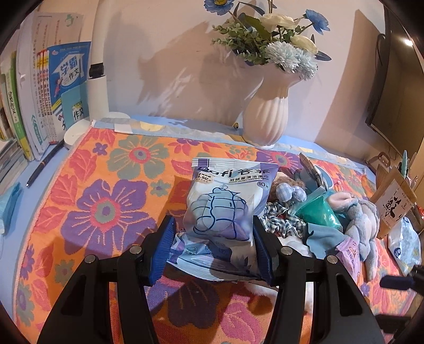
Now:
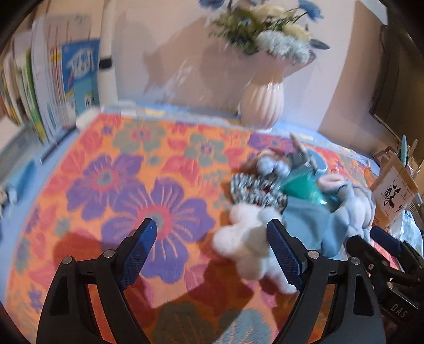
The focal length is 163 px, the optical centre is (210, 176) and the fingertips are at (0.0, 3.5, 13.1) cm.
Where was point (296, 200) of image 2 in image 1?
[316, 227]
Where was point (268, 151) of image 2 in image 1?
[282, 175]
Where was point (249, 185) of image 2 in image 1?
[267, 214]
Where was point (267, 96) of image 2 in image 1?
[273, 112]
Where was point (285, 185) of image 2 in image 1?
[300, 210]
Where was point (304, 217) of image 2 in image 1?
[325, 243]
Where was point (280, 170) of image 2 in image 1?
[299, 196]
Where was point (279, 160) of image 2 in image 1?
[296, 185]
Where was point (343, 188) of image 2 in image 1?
[352, 207]
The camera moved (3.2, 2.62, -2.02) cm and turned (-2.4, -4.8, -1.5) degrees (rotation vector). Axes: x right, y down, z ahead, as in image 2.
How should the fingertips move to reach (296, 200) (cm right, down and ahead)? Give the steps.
Match in image 1: (316, 227)
Lens distortion: too large to triangulate
Depth ≈ 14.9 cm
Right of the camera ≈ 8.8 cm
Down from the camera ≈ 2.5 cm
Offset = (right, down, depth) - fingertips = (8.8, 2.5, 14.9) - (0.0, 3.5, 13.1) = (8.8, -1.0, 1.8) cm
Would closing now pinch that exact spot? no
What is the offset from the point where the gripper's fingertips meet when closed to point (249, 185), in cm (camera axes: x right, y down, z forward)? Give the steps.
Match in image 1: (267, 214)
Lens distortion: too large to triangulate
Depth ≈ 18.8 cm
Right of the camera = (x - centre x) × depth / focal length = (249 - 210) × 18.8 / 163 = 4.5 cm
Down from the camera = (y - centre y) × depth / focal length = (185 - 176) × 18.8 / 163 = 1.0 cm
Offset = (right, down, depth) - fingertips = (4.5, 1.0, 18.8) - (0.0, 3.5, 13.1) = (4.5, -2.5, 5.7) cm
Would closing now pinch that exact spot? no
